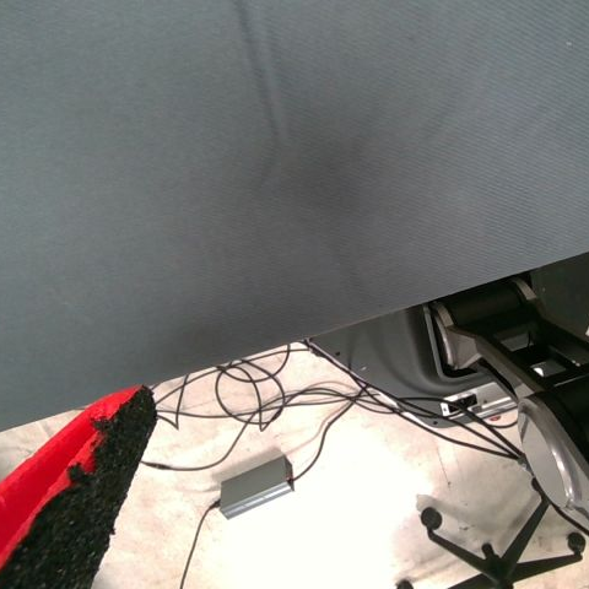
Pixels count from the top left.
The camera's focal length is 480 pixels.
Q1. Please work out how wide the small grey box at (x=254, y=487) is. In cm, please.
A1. 8.9 centimeters

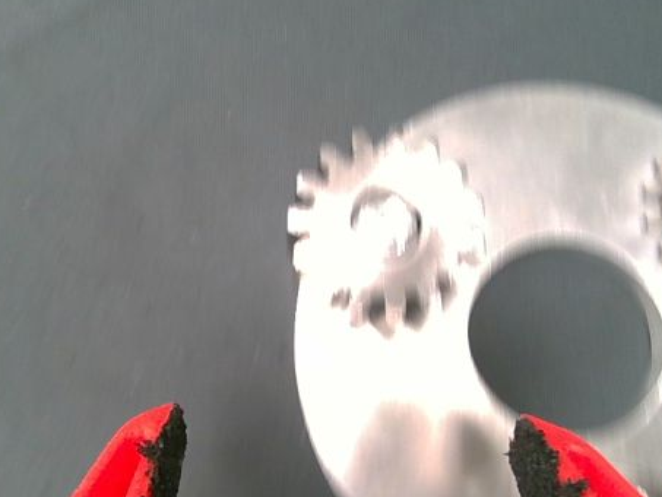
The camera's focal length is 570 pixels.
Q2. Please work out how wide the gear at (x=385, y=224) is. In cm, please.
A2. 4.8 centimeters

